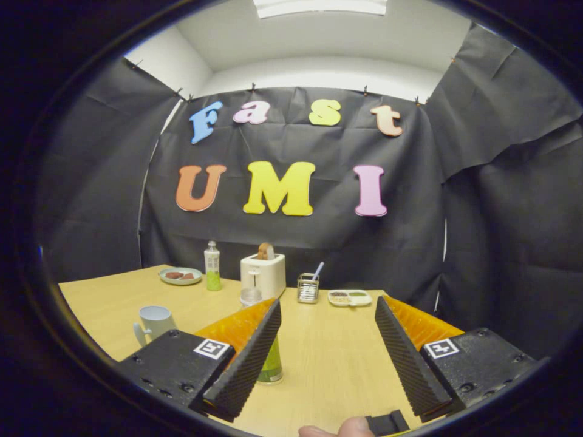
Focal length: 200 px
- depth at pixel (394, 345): 3.0 inches
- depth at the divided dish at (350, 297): 23.8 inches
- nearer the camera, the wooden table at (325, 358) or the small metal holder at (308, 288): the wooden table
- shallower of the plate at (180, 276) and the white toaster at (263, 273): the white toaster
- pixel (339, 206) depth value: 34.4 inches
